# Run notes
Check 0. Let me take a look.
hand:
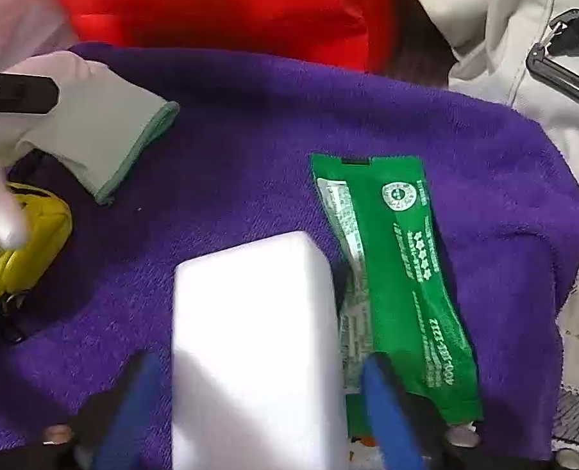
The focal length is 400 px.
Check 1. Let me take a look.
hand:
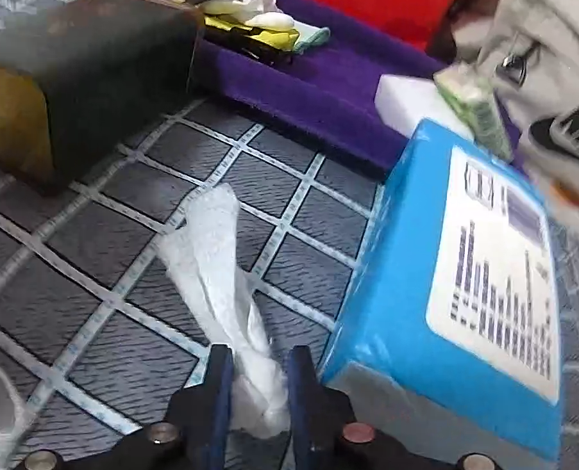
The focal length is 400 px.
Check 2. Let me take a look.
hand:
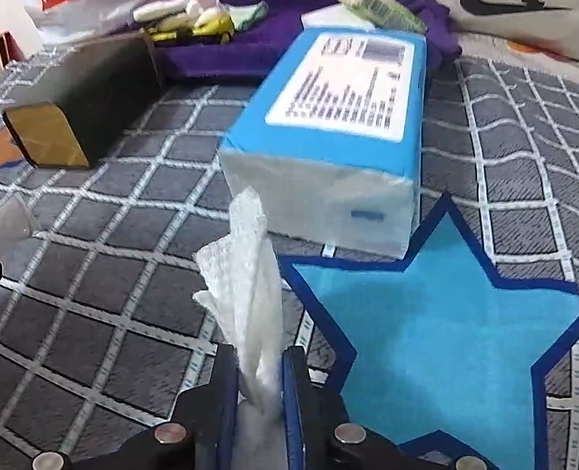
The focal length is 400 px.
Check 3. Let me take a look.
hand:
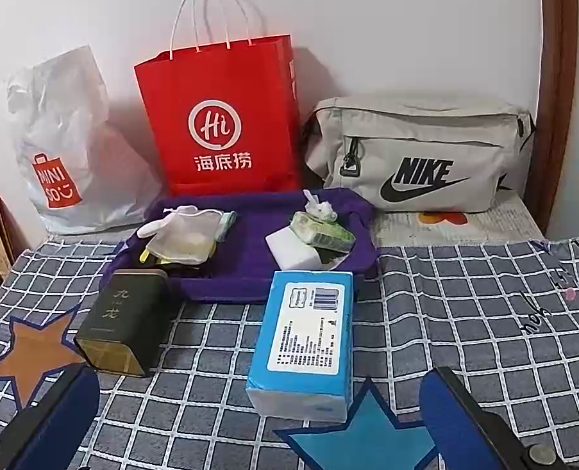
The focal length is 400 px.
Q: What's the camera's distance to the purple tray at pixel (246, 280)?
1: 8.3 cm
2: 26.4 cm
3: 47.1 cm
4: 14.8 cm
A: 3
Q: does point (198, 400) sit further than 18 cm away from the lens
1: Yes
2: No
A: 1
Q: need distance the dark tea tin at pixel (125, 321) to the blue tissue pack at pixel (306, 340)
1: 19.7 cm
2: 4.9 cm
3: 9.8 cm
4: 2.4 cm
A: 1
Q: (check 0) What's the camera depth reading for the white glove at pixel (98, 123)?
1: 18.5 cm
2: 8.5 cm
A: 1
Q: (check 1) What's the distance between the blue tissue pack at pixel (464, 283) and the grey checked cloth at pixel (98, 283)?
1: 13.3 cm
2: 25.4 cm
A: 1
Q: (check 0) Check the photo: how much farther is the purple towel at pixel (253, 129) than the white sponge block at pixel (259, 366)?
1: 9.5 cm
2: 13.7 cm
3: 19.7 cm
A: 1
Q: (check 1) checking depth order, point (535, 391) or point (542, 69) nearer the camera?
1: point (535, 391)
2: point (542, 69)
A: 1
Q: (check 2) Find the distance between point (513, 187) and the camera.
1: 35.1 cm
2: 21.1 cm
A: 2
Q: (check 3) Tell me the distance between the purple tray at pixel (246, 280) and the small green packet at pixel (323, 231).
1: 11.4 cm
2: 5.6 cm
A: 1
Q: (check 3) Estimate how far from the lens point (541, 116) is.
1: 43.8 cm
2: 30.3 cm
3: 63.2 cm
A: 3
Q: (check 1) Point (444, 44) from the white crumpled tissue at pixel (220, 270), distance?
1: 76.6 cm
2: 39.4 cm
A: 2
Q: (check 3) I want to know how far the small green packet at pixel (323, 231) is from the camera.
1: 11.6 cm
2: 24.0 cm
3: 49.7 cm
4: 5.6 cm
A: 3
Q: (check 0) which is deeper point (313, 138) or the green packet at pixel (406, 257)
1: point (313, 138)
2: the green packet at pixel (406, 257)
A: 1
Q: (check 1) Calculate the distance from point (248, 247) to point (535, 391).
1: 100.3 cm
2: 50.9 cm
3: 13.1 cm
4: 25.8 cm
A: 3
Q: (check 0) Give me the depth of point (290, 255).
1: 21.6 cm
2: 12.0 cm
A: 2
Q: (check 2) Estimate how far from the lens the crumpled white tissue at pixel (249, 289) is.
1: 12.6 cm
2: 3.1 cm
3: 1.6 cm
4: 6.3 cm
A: 1
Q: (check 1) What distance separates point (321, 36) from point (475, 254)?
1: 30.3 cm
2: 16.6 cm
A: 1
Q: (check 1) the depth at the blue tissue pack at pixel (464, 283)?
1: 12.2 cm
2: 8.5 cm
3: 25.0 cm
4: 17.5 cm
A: 1
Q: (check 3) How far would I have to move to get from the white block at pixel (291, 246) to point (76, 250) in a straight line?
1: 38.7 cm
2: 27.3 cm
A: 1
